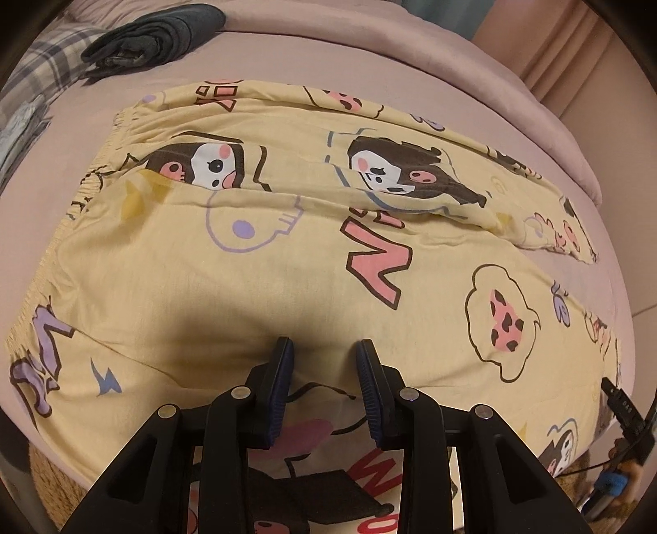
I'm trying to tell which is farther from the camera, the spot at pixel x=325, y=272 or the spot at pixel x=538, y=195. Format: JSON
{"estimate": "spot at pixel x=538, y=195"}
Which is nearest the camera out of the spot at pixel x=478, y=309 and the spot at pixel x=315, y=422? Format: JSON
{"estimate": "spot at pixel x=315, y=422"}
How far is the spot at pixel x=478, y=309 away from the spot at pixel x=202, y=399? Use m. Round it. Format: JSON
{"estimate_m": 0.16}
The spot at pixel x=325, y=272 is how far from the spot at pixel x=379, y=182? Use m. Round it. Format: JSON
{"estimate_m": 0.07}
Depth check: which is nearer the camera, the spot at pixel x=160, y=288 or the spot at pixel x=379, y=182? Format: JSON
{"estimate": "spot at pixel x=160, y=288"}
